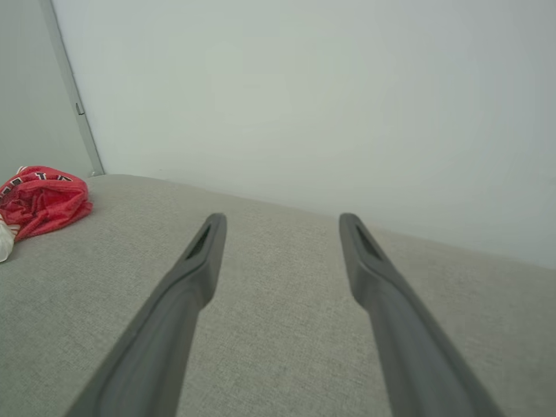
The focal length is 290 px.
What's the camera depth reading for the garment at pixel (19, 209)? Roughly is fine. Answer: 41 cm
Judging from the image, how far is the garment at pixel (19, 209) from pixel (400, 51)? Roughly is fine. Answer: 66 cm
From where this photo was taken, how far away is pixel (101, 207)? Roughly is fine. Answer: 48 cm
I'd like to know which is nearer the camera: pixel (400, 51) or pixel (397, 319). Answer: pixel (397, 319)
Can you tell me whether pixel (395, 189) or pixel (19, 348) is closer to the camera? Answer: pixel (19, 348)
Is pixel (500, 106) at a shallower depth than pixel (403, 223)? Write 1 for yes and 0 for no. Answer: 1
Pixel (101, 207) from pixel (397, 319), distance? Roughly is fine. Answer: 54 cm
